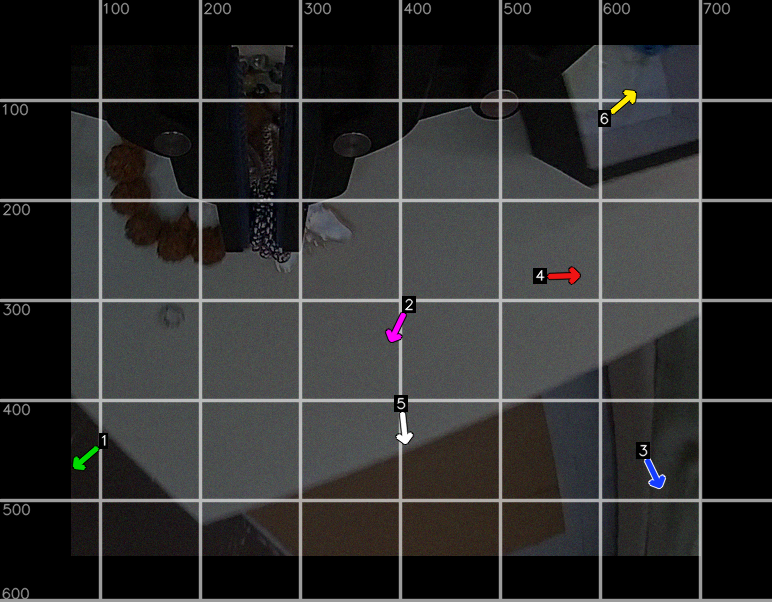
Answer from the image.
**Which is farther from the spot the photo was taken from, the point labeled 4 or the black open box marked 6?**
The point labeled 4.

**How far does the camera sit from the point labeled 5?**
Roughly 30.9 cm.

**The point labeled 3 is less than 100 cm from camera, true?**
Yep.

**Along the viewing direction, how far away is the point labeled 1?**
Roughly 57.5 cm.

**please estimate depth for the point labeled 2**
Roughly 27.0 cm.

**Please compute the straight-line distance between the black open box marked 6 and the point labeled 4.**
Roughly 11.2 cm.

